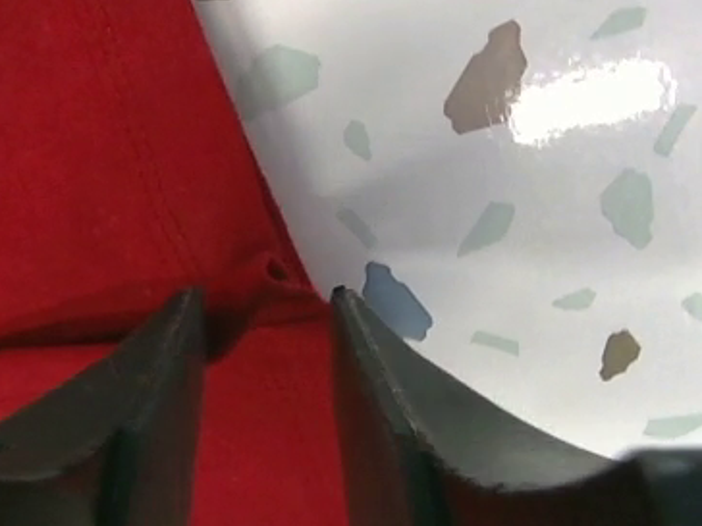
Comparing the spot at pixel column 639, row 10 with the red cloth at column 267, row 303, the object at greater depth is the red cloth at column 267, row 303.
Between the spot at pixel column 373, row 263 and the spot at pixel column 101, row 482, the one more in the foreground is the spot at pixel column 101, row 482.
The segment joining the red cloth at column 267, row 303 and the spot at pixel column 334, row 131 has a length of 4cm.
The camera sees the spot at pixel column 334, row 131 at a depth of 15cm.
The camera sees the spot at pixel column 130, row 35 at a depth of 14cm.
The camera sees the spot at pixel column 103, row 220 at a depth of 16cm.
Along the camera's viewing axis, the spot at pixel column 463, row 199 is 16cm out.
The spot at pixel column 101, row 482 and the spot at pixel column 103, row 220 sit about 10cm from each other.
